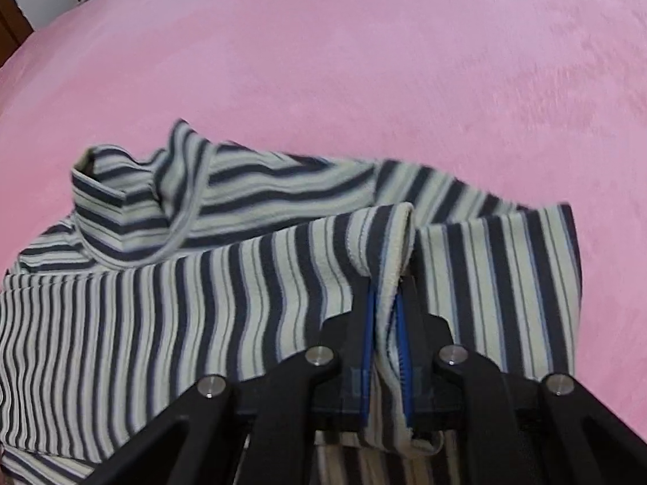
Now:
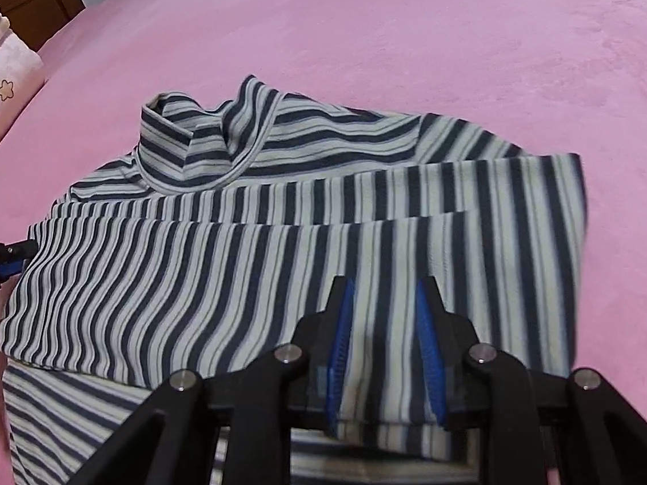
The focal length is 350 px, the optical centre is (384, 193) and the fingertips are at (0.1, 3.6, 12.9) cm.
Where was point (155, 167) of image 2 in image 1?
[93, 235]
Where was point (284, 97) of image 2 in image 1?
[217, 151]
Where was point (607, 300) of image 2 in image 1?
[603, 367]
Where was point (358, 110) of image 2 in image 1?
[303, 157]
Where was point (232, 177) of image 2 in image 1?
[171, 250]
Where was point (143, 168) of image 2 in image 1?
[83, 236]
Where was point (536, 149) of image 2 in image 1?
[517, 195]
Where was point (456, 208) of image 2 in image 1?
[426, 284]
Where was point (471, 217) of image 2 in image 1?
[444, 294]
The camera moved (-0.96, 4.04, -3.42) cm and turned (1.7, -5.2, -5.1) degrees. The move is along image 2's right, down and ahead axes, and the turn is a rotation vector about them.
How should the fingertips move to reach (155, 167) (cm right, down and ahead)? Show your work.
Same point in image 1: (93, 235)
Lens distortion: too large to triangulate
Depth ≈ 24.7 cm
Right of the camera ≈ -19.2 cm
Down from the camera ≈ -2.2 cm
From the fingertips = (right, down, depth) − fingertips = (-19.2, -2.2, 24.7) − (0.1, 3.6, 12.9) = (-19.3, -5.8, 11.8) cm
Is that point where the fingertips would close? no
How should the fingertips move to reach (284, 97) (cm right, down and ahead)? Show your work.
Same point in image 1: (217, 151)
Lens distortion: significant, but it mostly cancels in the depth
Corrected for the turn = (217, 151) rotated by (-1.7, 5.2, 5.1) degrees = (259, 150)
Disparity in y = 150 − 97 = 53 px
Pixels from centre = 150 − 193 = -43 px
Depth = (focal length × move down − pixels from centre × move ahead) / disparity = (350 × 4.04 − (-43) × (-3.42)) / 53 = (1414 − 147.06) / 53 = 1266.94 / 53 = 23.9 cm
Right of the camera ≈ -7.2 cm
Down from the camera ≈ -6.9 cm
From the fingertips = (right, down, depth) − fingertips = (-7.2, -6.9, 23.9) − (0.1, 3.6, 12.9) = (-7.3, -10.5, 11.0) cm
Is that point where the fingertips would close? no
